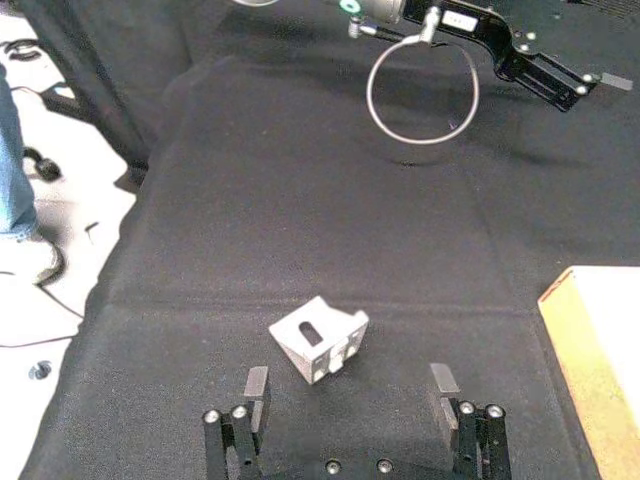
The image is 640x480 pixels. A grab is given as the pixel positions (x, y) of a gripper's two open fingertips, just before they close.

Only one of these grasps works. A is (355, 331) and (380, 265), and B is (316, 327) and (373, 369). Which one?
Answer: B

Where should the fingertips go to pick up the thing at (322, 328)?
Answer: [[269, 377], [374, 323]]

